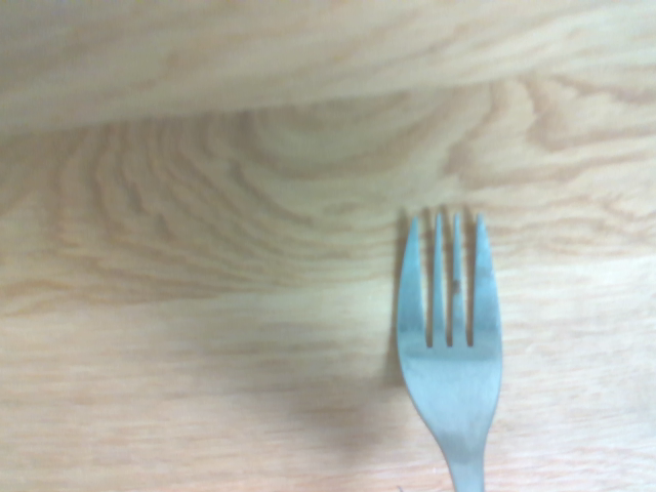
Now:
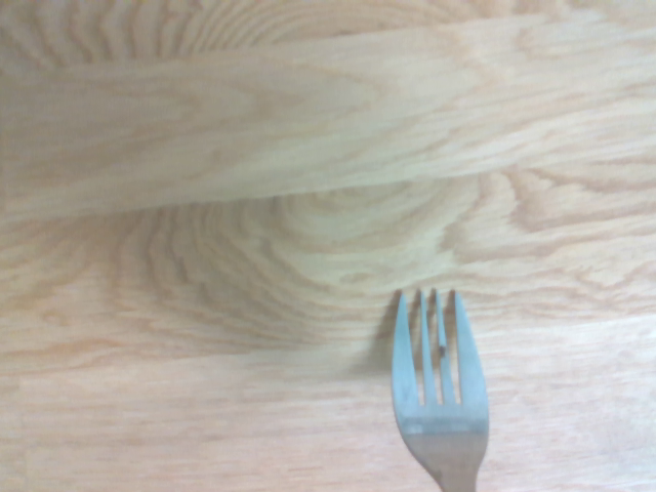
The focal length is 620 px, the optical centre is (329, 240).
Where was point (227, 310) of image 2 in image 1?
[190, 246]
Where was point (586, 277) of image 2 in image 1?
[616, 205]
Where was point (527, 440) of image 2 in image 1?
[542, 396]
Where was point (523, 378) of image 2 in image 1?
[538, 325]
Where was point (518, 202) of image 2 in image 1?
[536, 116]
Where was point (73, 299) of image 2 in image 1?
[7, 234]
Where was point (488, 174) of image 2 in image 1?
[501, 82]
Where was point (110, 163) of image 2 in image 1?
[47, 71]
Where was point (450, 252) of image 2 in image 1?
[455, 177]
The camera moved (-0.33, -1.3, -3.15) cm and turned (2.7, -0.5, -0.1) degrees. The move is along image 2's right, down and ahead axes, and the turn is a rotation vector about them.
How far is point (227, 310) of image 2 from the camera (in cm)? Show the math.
Match in image 1: (190, 246)
Lens distortion: small
With the camera's turn undone = (190, 246) rotated by (-2.7, 0.5, 0.1) degrees = (195, 275)
Disparity in y = 275 - 310 = -35 px
Pixels from centre = 275 - 240 = 35 px
Depth = (focal length × move down - pixels from centre × move ahead) / disparity = (620 × (-1.3) - 35 × (-3.15)) / (-35) = (-806 - (-110.25)) / (-35) = -695.75 / (-35) = 19.9 cm
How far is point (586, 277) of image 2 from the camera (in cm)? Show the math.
Match in image 1: (616, 205)
Lens distortion: small
With the camera's turn undone = (616, 205) rotated by (-2.7, 0.5, 0.1) degrees = (622, 235)
Disparity in y = 235 - 277 = -42 px
Pixels from centre = 235 - 240 = -5 px
Depth = (focal length × move down - pixels from centre × move ahead) / disparity = (620 × (-1.3) - (-5) × (-3.15)) / (-42) = (-806 - 15.75) / (-42) = -821.75 / (-42) = 19.6 cm
